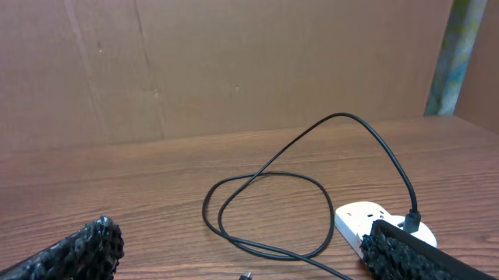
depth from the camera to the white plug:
31.6 centimetres
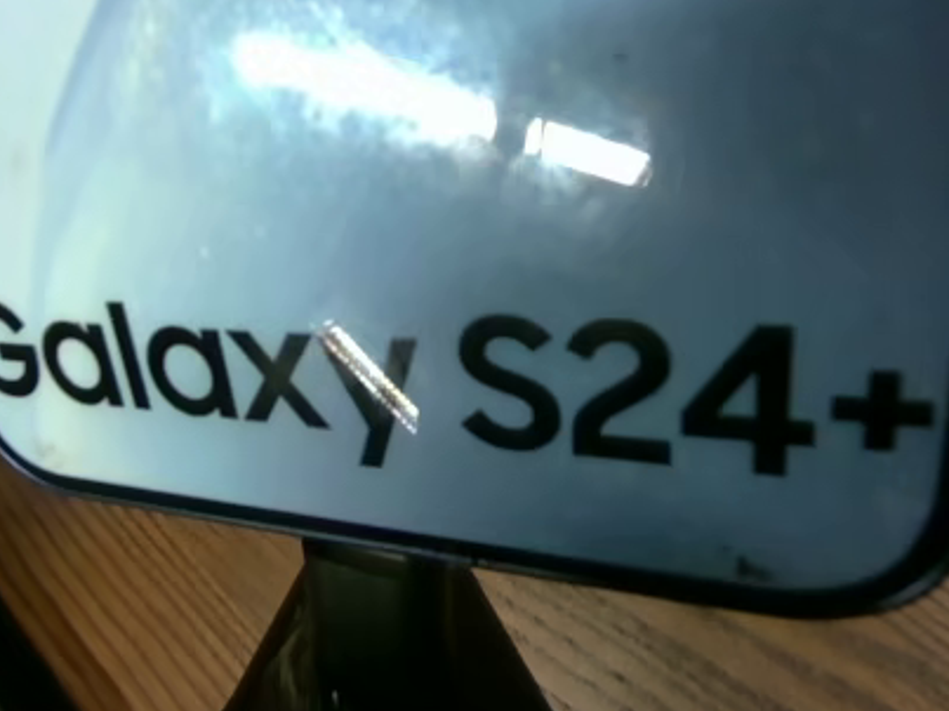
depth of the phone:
4.7 centimetres
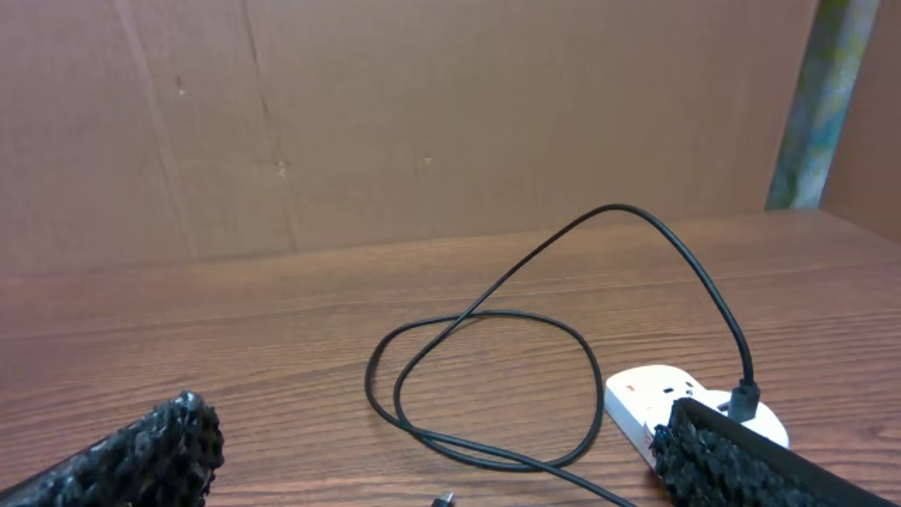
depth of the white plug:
31.6 centimetres
